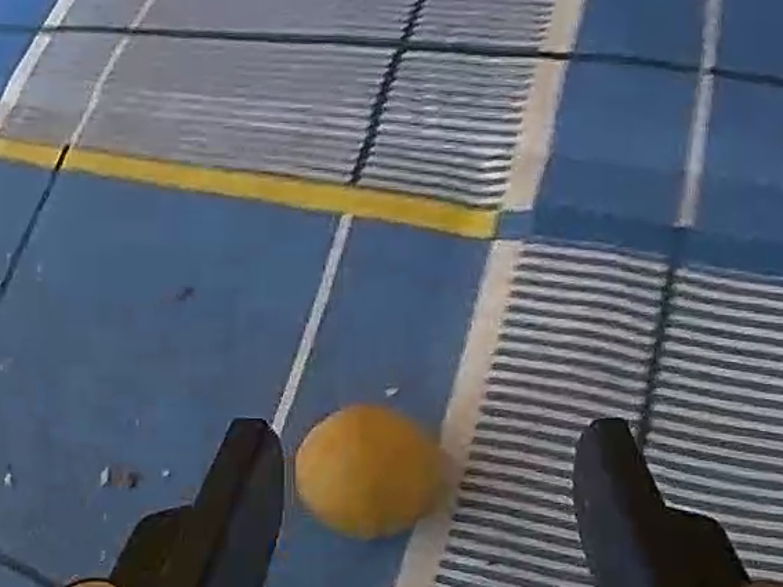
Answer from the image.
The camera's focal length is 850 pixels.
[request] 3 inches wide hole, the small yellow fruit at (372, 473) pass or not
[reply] yes
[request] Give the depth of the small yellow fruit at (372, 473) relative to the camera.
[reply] 5.9 inches
